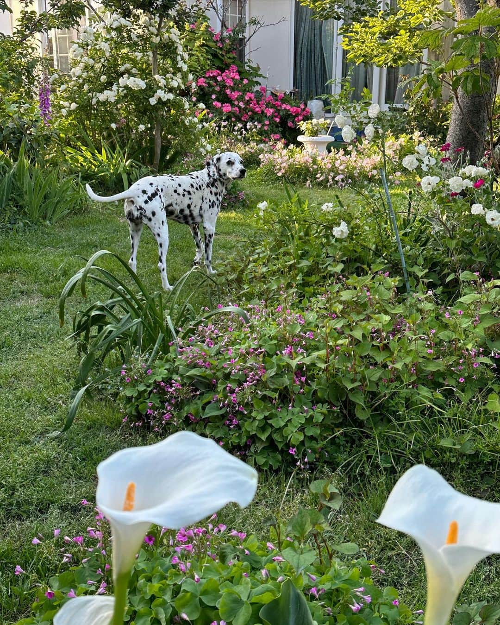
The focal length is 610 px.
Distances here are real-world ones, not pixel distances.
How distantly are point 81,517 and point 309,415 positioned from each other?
1.03m

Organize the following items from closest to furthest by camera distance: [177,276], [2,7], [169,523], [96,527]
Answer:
[169,523], [96,527], [177,276], [2,7]

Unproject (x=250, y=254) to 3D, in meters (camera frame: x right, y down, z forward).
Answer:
(0.01, -0.45, 4.78)

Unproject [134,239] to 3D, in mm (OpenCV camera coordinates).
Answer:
(-935, -588, 4922)

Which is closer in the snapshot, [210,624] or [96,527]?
[210,624]

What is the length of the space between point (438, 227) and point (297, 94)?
1055 centimetres

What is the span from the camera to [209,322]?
11.4ft

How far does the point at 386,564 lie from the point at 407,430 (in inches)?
27.7

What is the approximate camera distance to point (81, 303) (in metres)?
4.70

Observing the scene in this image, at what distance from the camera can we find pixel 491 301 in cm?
307

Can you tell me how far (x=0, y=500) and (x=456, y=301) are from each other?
8.18 feet

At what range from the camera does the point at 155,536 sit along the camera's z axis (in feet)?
6.20

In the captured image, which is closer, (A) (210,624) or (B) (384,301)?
(A) (210,624)

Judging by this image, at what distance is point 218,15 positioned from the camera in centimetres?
1259

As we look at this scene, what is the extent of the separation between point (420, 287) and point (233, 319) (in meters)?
1.08

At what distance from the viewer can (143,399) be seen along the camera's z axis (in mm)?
3020

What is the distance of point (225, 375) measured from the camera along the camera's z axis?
298 centimetres

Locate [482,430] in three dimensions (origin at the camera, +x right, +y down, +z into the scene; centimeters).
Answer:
(100, 51, 262)

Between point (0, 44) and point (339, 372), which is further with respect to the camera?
point (0, 44)

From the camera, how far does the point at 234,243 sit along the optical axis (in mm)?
5656

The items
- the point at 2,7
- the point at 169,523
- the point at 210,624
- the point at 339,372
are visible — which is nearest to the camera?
the point at 169,523

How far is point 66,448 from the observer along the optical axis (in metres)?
2.84

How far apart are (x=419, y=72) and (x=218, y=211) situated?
9.64m
